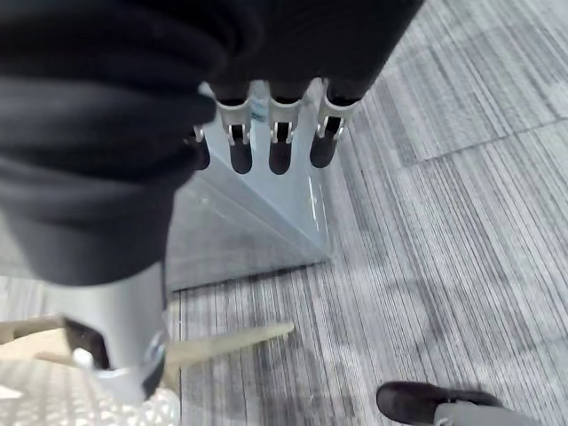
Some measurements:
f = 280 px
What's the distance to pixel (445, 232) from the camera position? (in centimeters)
About 56.1 cm
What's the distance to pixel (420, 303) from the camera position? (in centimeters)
About 54.0 cm
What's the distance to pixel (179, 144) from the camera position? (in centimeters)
About 6.5 cm
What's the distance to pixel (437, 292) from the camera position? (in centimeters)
About 53.6 cm
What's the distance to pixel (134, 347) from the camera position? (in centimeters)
About 8.0 cm
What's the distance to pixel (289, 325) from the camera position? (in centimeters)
About 60.2 cm
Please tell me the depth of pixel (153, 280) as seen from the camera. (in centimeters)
About 7.6 cm
